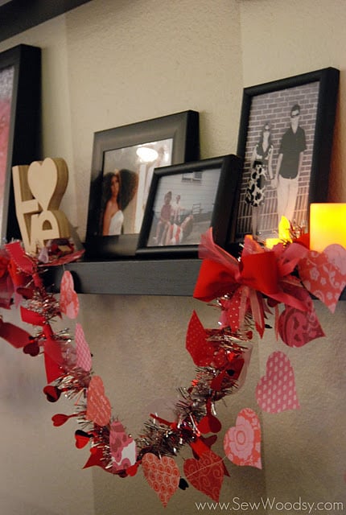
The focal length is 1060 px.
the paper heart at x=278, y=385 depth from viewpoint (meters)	1.3
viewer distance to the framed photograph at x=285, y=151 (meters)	1.4
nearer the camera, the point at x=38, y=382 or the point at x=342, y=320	point at x=342, y=320
